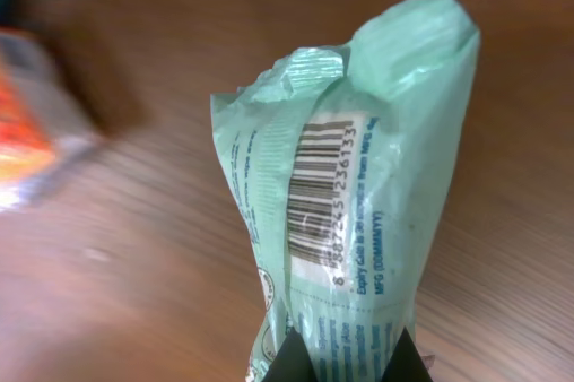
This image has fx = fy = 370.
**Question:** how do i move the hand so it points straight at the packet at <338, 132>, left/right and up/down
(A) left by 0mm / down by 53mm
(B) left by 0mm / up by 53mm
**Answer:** B

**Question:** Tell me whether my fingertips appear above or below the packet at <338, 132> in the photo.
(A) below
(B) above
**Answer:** A

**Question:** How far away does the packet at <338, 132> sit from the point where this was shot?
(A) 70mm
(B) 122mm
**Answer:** A

